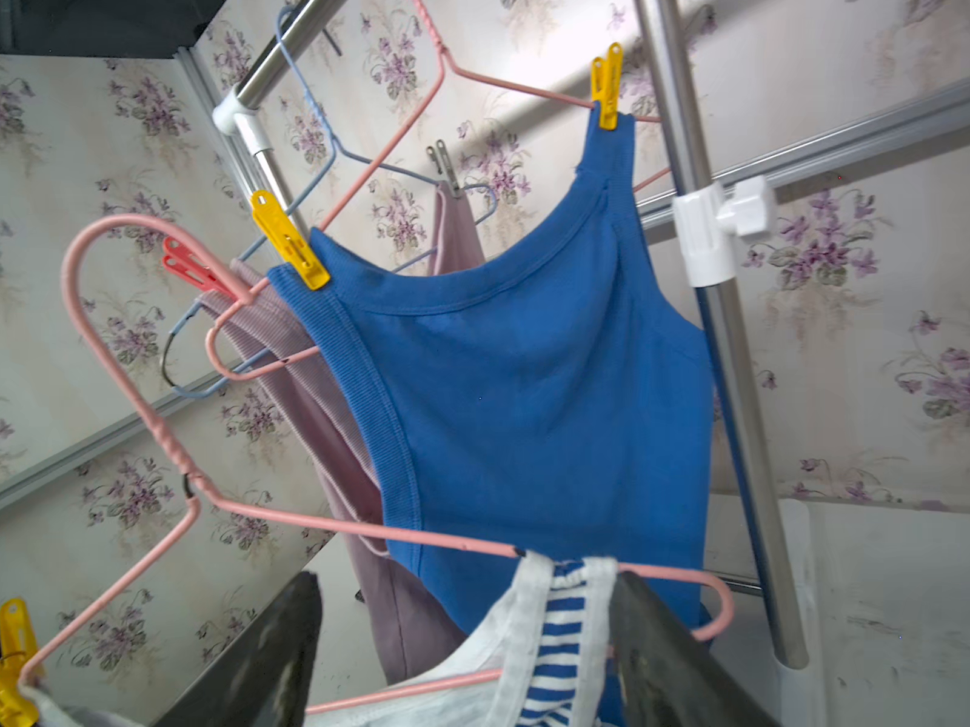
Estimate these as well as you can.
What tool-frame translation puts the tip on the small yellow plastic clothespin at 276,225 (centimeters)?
10.6 to the left, 4.9 up and 17.5 forward

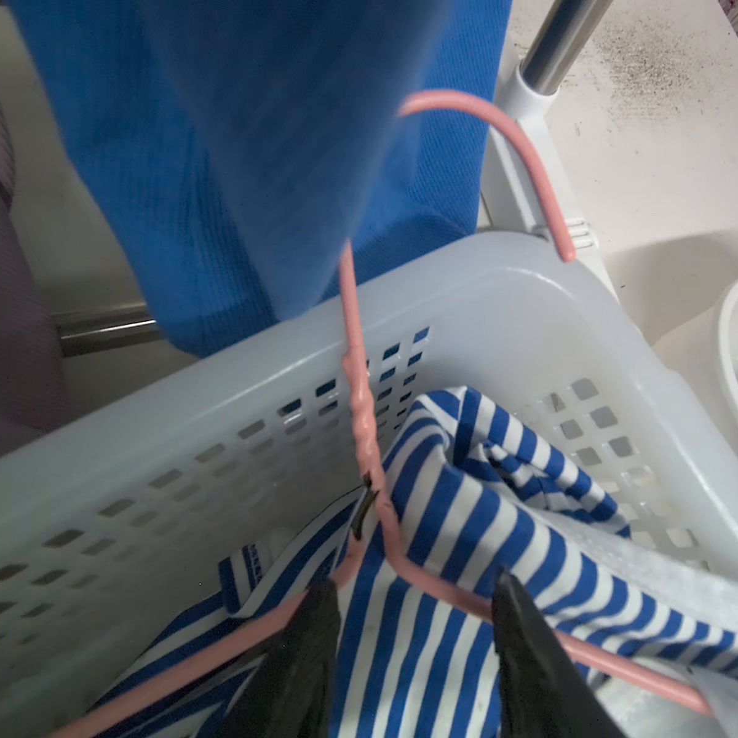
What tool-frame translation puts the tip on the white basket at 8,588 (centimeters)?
9.3 to the left, 0.3 up and 0.0 back

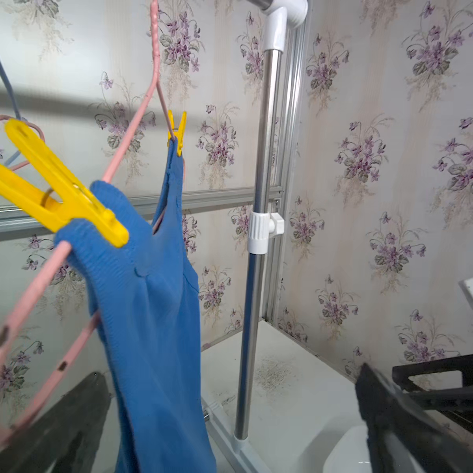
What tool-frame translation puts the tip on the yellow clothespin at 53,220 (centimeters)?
6.7 to the left, 4.7 up and 2.8 forward

